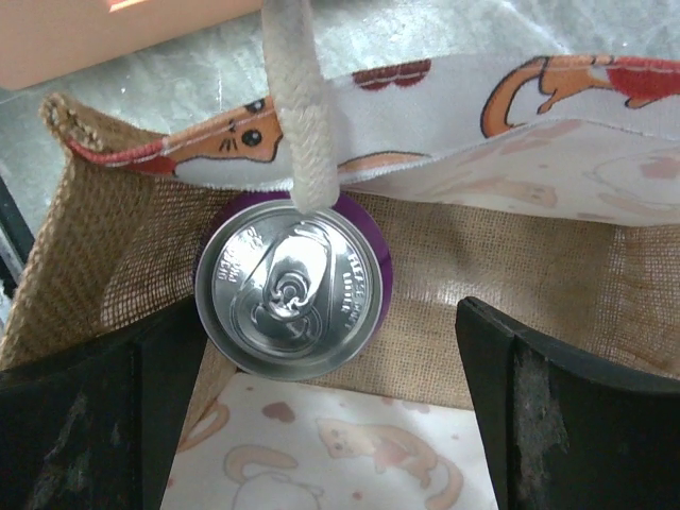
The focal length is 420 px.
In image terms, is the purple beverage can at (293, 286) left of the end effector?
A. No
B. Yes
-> B. Yes
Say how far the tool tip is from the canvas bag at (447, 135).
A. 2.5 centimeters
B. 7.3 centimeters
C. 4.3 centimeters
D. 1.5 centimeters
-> B. 7.3 centimeters
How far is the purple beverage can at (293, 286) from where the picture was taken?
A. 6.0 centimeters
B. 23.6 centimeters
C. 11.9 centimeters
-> C. 11.9 centimeters
